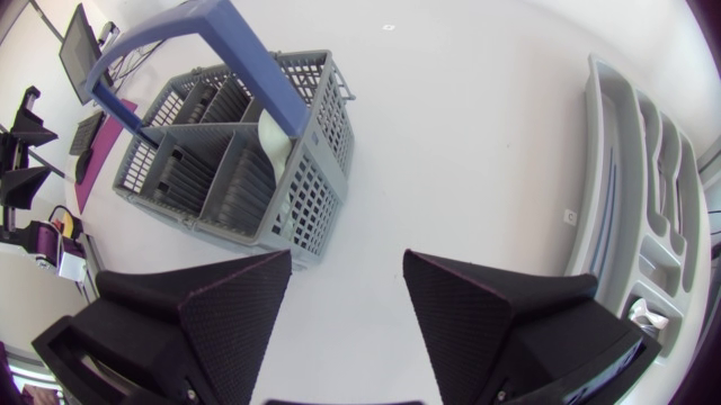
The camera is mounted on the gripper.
Which sits in front relative to the camera, the spot at (139,233) or the spot at (534,136)? spot at (534,136)
Distance of the spot at (278,276) from the lens (inches)? Leave out the unit. 3.8
What's the camera's distance to the spot at (432,150) (inches)? Leave out the unit. 10.0
Is it the spot at (537,155) or the spot at (288,120) that's farther from the camera? spot at (537,155)
